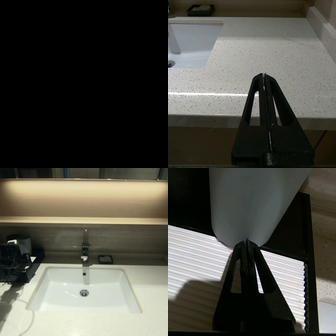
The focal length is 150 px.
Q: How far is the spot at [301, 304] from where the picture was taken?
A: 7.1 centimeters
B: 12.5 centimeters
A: B
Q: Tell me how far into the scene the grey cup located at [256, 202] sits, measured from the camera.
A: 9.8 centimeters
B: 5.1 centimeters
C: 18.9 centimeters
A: A
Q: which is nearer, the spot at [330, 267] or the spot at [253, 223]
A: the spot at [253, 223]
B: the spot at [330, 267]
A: A
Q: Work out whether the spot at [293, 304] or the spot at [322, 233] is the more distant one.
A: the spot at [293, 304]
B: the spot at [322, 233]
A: B
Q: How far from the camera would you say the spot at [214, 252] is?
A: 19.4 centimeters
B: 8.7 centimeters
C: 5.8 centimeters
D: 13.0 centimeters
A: D
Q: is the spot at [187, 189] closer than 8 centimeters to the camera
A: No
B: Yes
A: A
